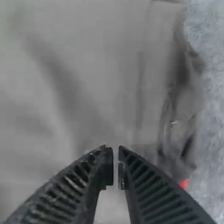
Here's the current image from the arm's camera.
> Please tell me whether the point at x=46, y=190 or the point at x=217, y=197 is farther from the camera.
the point at x=217, y=197
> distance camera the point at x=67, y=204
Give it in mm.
~95 mm
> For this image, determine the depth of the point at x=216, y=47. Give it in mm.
~175 mm
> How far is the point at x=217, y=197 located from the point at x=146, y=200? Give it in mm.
~120 mm
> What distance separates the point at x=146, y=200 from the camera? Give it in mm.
~97 mm
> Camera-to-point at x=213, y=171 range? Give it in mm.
~191 mm
